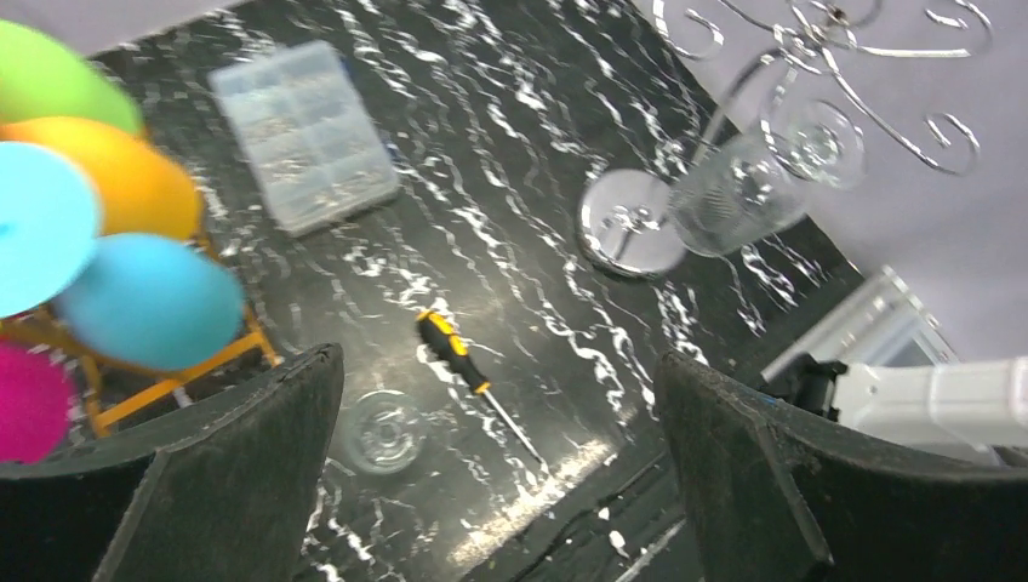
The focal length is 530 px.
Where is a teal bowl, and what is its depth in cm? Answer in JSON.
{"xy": [152, 306], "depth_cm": 28.9}
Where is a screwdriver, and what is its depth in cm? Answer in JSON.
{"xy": [437, 332], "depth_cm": 54.7}
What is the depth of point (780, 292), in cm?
66.6
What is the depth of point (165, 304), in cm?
29.7
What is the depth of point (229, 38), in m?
0.627
